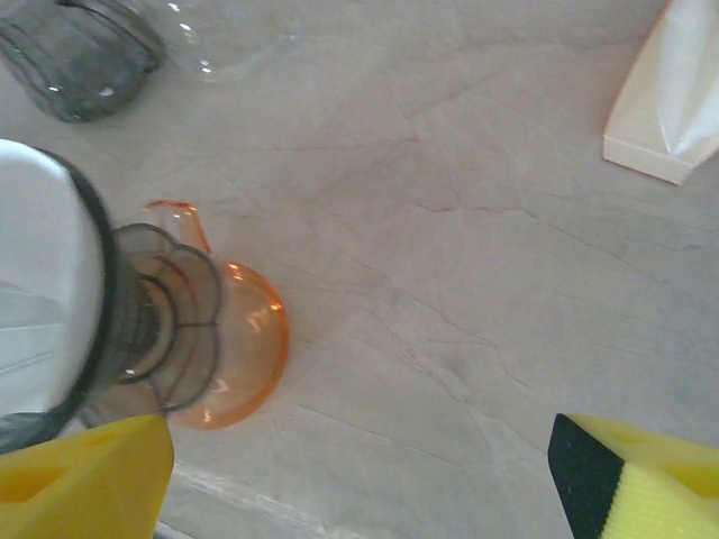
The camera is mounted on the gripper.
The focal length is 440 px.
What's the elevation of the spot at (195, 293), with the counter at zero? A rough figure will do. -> 9 cm
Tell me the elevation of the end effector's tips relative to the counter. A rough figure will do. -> 17 cm
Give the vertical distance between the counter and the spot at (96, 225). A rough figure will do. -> 17 cm
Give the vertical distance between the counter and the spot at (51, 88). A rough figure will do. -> 4 cm
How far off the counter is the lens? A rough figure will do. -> 27 cm
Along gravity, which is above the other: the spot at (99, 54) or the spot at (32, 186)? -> the spot at (32, 186)
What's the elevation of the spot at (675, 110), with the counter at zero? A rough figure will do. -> 3 cm
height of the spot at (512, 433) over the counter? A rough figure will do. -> 0 cm
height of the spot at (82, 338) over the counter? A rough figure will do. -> 17 cm
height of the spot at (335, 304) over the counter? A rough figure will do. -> 0 cm
